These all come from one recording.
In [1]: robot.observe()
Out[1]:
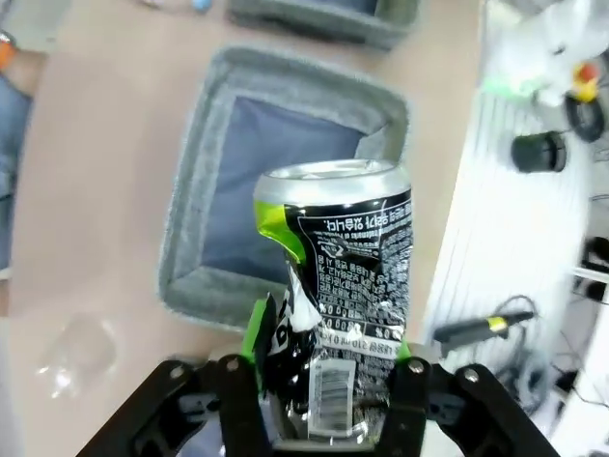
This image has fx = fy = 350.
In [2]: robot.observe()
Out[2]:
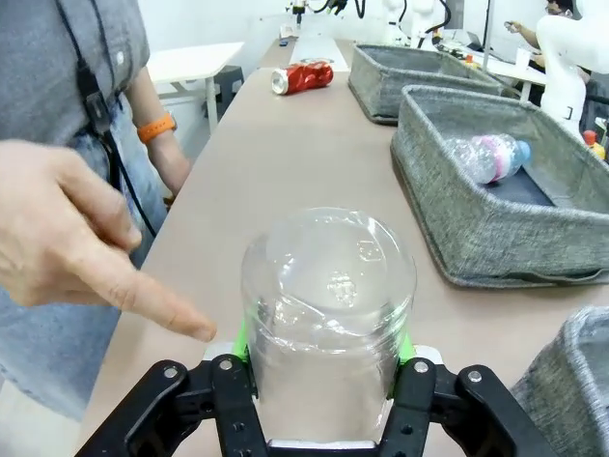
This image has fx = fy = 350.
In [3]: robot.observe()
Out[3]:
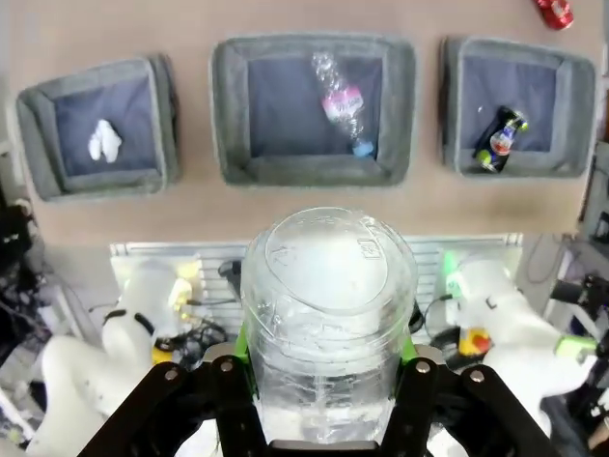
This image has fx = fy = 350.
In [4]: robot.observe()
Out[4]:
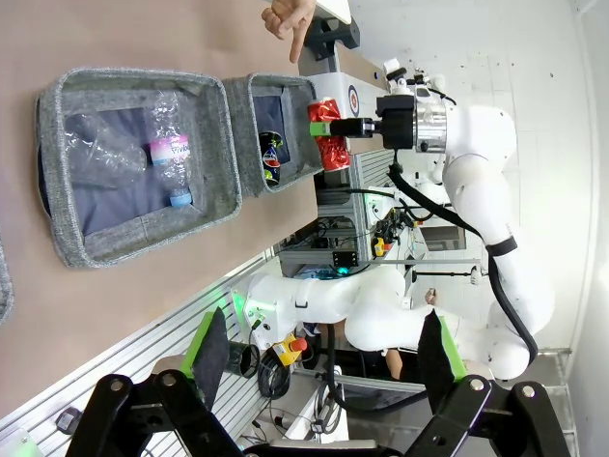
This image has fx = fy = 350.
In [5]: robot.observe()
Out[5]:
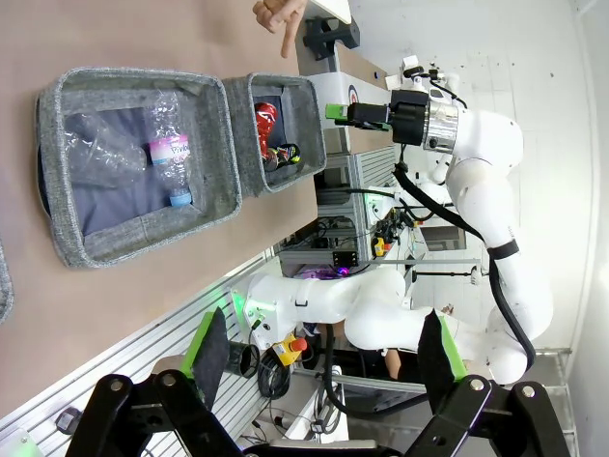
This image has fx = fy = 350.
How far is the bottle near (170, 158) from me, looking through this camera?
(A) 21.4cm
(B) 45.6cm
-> (B)
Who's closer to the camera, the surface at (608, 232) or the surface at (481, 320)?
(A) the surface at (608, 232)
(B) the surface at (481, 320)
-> (A)
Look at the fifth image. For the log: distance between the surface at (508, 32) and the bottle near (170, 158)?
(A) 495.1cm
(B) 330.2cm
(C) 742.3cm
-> (B)
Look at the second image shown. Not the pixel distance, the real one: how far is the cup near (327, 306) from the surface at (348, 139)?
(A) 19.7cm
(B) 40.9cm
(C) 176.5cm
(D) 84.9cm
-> (B)
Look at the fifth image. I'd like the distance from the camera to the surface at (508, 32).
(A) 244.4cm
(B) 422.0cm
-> (A)
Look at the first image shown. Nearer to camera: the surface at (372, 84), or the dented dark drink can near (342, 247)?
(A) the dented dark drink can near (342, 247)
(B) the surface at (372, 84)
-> (A)
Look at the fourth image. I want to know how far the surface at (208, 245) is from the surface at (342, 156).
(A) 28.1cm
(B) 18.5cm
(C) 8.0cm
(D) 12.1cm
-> (A)
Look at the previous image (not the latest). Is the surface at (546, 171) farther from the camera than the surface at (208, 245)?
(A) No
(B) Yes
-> (B)
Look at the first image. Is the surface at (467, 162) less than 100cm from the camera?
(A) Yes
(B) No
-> (A)
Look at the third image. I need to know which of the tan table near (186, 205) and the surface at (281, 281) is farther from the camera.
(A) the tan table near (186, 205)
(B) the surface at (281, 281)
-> (A)
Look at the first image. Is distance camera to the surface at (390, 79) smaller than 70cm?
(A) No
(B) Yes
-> (B)
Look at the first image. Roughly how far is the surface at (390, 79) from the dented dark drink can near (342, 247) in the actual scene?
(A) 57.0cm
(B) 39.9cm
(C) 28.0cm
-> (B)
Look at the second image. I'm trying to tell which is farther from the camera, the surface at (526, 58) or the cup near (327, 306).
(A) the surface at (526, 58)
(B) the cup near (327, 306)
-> (A)
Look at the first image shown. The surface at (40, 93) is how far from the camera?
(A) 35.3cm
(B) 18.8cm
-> (A)
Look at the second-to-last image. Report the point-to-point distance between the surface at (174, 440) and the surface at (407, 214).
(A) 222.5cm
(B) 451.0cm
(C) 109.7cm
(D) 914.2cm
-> (A)
